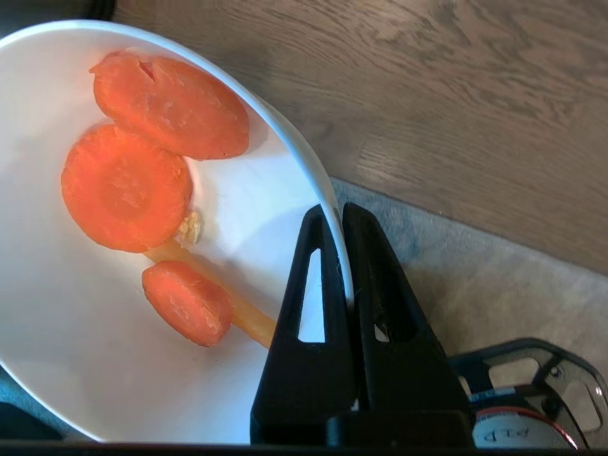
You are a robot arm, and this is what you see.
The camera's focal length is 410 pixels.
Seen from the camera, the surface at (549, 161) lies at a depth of 0.666 m.
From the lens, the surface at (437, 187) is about 0.703 m away.
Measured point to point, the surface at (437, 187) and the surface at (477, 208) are 0.084 m apart.
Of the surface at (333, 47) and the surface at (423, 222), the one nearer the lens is the surface at (333, 47).
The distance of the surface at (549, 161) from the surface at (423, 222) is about 0.226 m.
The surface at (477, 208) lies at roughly 0.716 m from the camera.
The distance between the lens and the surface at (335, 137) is 0.676 m.
